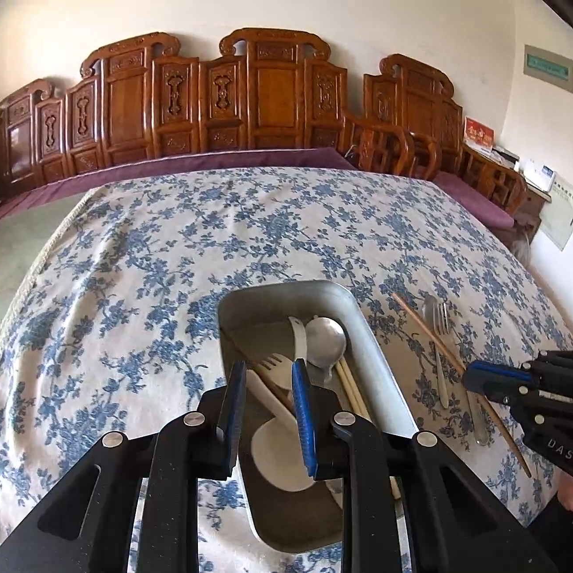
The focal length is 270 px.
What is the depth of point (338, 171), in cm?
62.9
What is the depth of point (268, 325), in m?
0.270
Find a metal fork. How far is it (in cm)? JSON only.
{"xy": [442, 327], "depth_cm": 28.4}
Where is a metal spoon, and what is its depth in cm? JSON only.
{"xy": [325, 333], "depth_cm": 24.7}
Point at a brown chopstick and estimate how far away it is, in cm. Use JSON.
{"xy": [445, 351], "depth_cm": 25.6}
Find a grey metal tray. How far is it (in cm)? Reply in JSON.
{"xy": [295, 522], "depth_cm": 14.3}
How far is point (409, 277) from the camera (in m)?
0.348
